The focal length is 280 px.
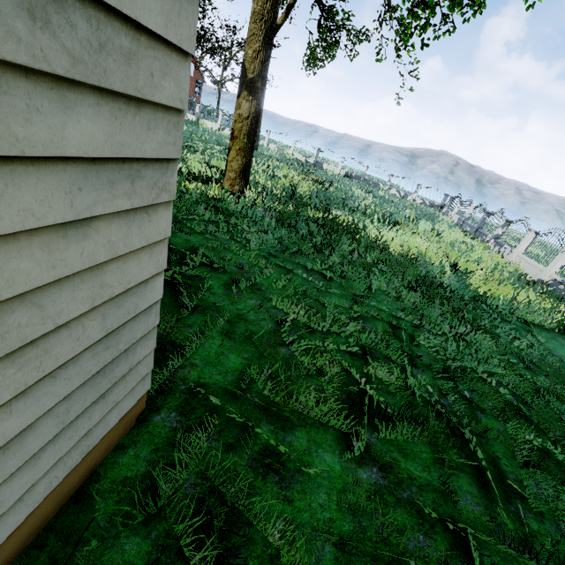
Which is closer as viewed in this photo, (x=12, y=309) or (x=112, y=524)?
(x=12, y=309)

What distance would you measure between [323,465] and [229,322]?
7.46 ft

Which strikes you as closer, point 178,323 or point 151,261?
point 151,261

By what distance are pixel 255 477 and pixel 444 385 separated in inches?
140

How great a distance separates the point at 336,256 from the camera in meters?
8.16

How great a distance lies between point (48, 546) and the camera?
1820mm

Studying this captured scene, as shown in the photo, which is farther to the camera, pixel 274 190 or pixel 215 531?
pixel 274 190

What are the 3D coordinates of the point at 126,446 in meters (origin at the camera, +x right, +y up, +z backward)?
(-1.35, -1.42, -2.45)

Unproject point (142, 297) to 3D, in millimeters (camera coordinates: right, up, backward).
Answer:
(-927, -97, -1872)

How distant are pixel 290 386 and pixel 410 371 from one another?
230 centimetres

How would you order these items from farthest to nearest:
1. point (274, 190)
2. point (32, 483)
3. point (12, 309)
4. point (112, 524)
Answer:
point (274, 190) > point (112, 524) > point (32, 483) > point (12, 309)

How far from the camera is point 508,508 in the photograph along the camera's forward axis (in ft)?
10.0

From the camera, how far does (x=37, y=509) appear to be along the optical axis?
5.73 feet

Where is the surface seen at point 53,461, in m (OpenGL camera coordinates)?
(-1.35, -1.05, -1.66)

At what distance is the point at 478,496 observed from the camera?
10.1 ft

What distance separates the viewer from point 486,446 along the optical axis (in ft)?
12.3

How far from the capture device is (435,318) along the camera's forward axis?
667 cm

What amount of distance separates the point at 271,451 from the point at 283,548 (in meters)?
0.74

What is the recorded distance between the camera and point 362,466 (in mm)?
2959

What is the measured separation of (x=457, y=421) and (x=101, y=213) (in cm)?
442

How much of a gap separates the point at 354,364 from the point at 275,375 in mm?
1389

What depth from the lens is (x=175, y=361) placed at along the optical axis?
133 inches

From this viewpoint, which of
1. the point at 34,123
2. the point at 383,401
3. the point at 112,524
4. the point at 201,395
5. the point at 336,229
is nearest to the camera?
the point at 34,123
